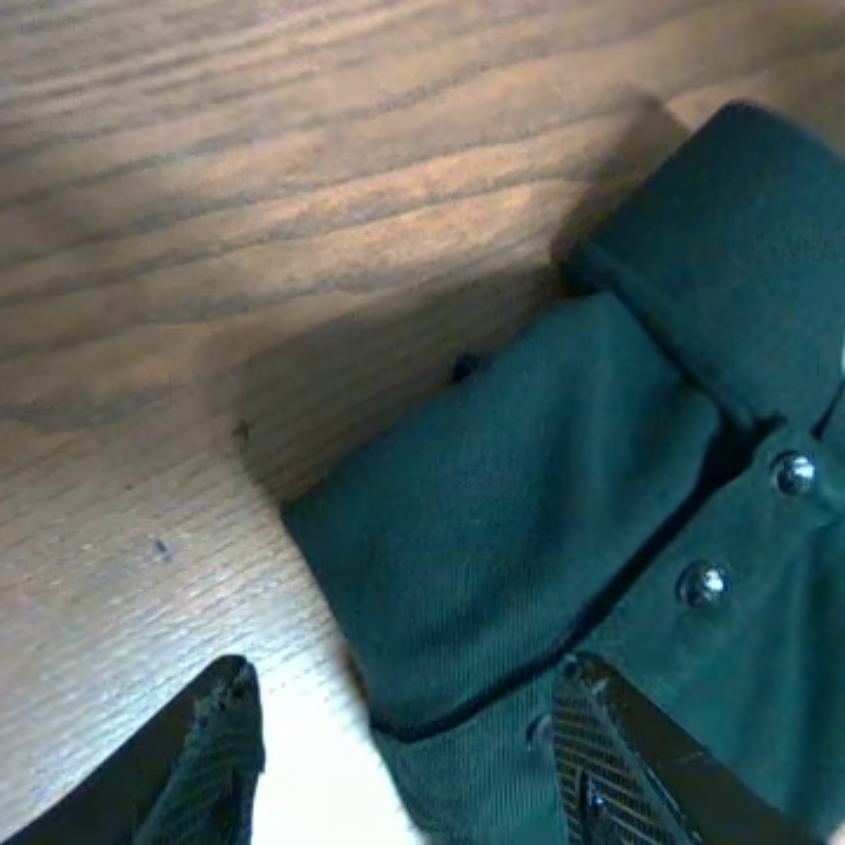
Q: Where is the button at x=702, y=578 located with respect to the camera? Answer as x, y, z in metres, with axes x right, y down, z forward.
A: [0.068, 0.036, 0.176]
